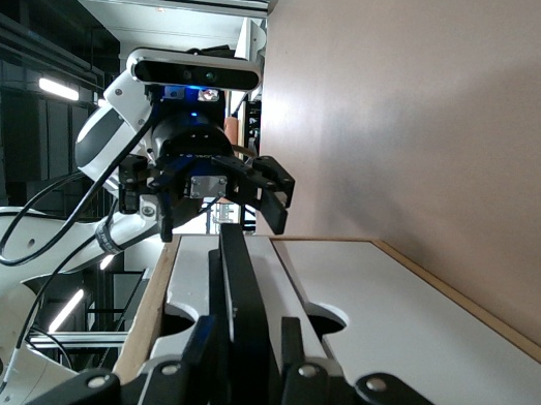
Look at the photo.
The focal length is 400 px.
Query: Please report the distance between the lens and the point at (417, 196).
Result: approximately 33.3 cm
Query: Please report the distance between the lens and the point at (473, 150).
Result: approximately 26.3 cm
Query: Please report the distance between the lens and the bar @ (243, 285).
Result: approximately 17.0 cm
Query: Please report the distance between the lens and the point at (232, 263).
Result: approximately 19.1 cm
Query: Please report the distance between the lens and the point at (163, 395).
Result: approximately 10.6 cm
